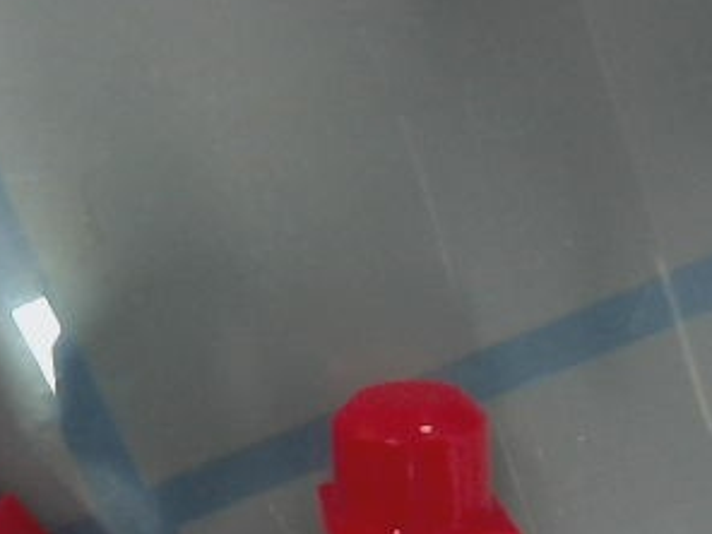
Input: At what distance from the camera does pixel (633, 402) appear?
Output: 9.4 inches
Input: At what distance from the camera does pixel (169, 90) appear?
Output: 8.6 inches
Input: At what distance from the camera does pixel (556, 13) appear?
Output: 8.7 inches
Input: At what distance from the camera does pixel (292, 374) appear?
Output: 9.1 inches
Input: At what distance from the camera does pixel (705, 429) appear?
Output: 9.5 inches
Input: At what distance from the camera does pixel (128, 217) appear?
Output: 8.7 inches
